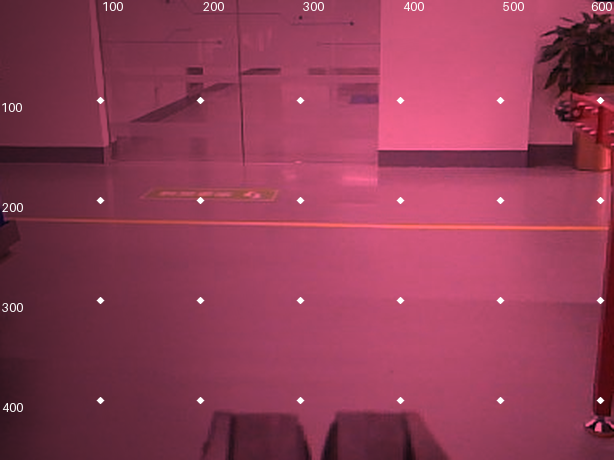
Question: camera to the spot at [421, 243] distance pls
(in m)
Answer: 3.45 meters

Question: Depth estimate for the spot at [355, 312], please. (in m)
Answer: 2.69 meters

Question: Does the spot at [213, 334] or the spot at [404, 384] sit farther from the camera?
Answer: the spot at [213, 334]

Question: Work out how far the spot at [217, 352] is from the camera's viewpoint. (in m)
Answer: 2.40 meters

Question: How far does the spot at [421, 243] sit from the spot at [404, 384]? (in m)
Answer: 1.34 meters

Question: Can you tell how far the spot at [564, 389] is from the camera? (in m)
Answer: 2.13 meters

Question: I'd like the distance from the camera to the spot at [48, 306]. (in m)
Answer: 2.82 meters

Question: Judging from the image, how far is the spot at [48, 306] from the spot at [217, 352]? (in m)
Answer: 0.77 meters

